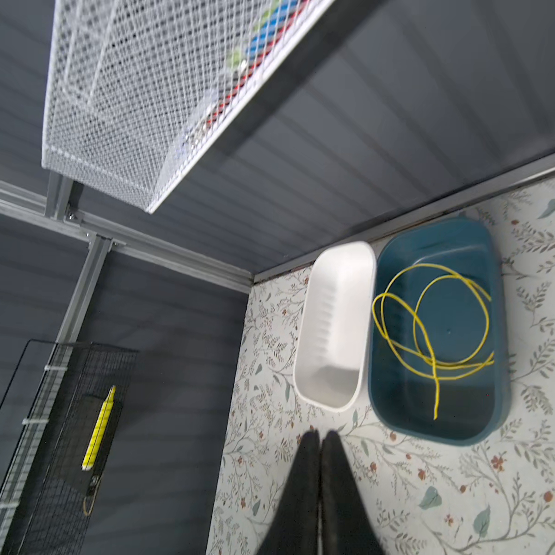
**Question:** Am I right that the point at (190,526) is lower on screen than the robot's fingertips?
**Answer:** Yes

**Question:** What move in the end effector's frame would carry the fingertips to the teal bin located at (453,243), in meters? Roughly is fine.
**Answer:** Right by 0.19 m, down by 0.08 m, forward by 0.34 m

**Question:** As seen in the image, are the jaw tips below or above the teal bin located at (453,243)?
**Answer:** Below

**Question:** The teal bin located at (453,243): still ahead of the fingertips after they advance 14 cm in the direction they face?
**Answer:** Yes

